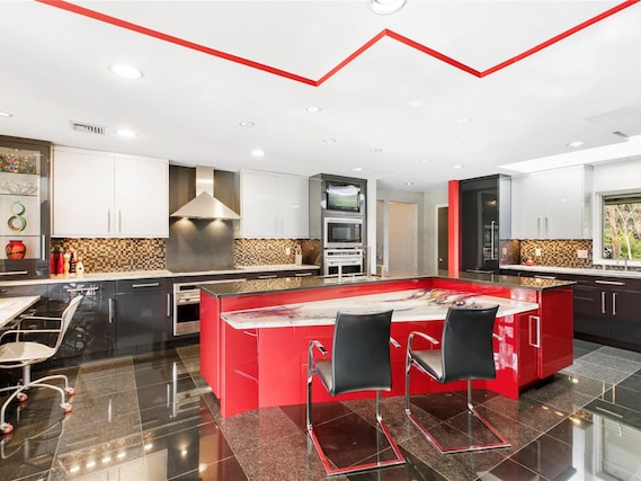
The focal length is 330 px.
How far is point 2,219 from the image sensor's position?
11.9ft

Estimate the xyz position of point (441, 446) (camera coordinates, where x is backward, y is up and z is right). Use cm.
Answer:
(-215, -136, 80)

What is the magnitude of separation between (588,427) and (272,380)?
239 cm

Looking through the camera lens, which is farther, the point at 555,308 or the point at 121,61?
the point at 555,308

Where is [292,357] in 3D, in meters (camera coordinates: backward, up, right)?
(-2.70, -0.96, -0.23)

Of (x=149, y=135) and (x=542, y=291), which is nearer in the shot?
(x=542, y=291)

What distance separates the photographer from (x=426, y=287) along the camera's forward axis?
353cm

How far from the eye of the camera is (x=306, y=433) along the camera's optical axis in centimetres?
235

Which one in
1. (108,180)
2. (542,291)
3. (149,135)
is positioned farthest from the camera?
(108,180)

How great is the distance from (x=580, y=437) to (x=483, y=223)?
4.00 metres

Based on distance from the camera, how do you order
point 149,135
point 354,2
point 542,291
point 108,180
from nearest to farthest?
point 354,2 → point 542,291 → point 149,135 → point 108,180

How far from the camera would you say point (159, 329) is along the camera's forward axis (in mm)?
4180

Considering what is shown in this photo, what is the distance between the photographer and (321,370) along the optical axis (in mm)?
2160

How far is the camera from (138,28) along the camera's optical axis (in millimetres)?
1771

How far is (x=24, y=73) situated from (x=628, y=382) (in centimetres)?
561

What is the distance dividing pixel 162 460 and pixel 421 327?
2152mm

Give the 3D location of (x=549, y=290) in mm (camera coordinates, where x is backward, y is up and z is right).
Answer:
(-2926, -449, 2069)

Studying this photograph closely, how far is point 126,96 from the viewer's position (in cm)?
256

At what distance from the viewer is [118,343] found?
3.94m

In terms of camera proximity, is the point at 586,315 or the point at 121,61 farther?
the point at 586,315

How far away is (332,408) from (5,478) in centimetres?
206

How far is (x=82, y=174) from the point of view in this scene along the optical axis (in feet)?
13.3

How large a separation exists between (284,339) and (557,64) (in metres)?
2.69
